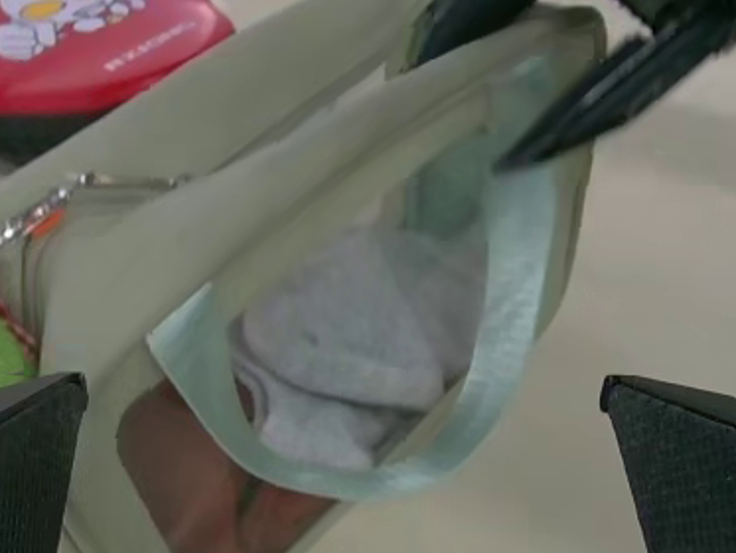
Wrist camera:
the depth at pixel (81, 297), in cm? Return JSON. -> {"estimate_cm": 17.8}
Relative to the camera, is pixel (133, 457) nearer than pixel (490, 259)? Return JSON. -> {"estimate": true}
How far is pixel (354, 204) from me, looking through this camera, in cm? Return JSON. -> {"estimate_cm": 22.4}
Estimate how far from the lens pixel (442, 95) is. [cm] Return JSON. -> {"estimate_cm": 23.6}
how about pixel (14, 153), is it farther than 66 cm from the camera
Return JSON. -> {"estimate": false}
Need depth of pixel (216, 429) from the camera. [cm] Return JSON. -> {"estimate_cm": 20.0}
